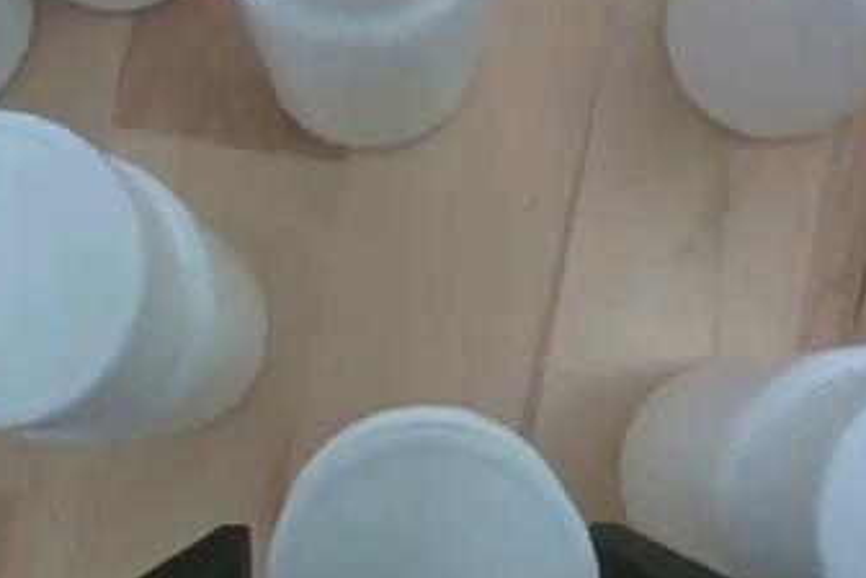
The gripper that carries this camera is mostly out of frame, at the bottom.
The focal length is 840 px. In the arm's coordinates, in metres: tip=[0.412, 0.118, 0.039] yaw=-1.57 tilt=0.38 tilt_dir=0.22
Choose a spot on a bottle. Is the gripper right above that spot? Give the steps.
Bottle: at (805, 21)
Where the gripper would land: (423, 554)
Offset right in the picture ≈ 0.052 m
Offset up in the picture ≈ 0.073 m
Picture right, in the arm's axes = (cos(yaw), sin(yaw)) = (cos(-1.57), sin(-1.57)) = (0.001, -1.000)
Picture up, in the arm's axes = (-sin(yaw), cos(yaw)) = (1.000, 0.001)
Move = offset right * picture right + offset up * picture up = 0.052 * (0.001, -1.000) + 0.073 * (1.000, 0.001) = (0.073, -0.052) m
Target = tip + move = (0.412, 0.118) + (0.073, -0.052) = (0.485, 0.066) m
Length of the move = sqrt(0.073^2 + (-0.052)^2) = 0.090 m
Lined up (within 0.02 m)? 0.090 >= 0.02, so no
